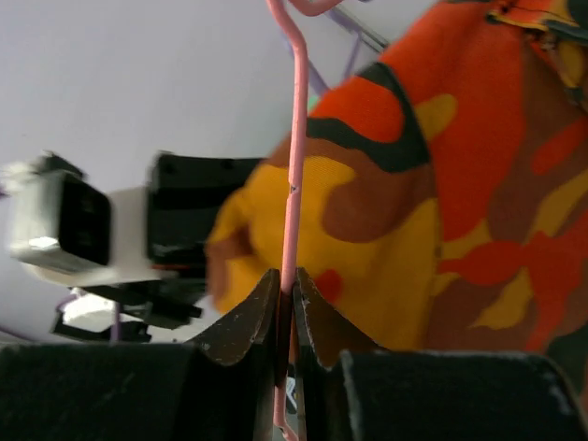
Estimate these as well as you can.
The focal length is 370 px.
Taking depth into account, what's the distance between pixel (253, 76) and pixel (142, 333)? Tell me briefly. About 0.635 m, straight-line.
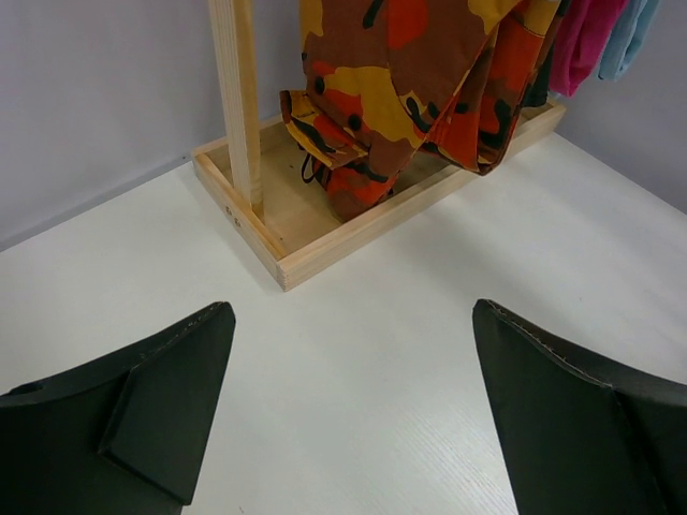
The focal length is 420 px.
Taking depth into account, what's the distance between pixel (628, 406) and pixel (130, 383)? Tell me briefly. About 0.089 m, straight-line.
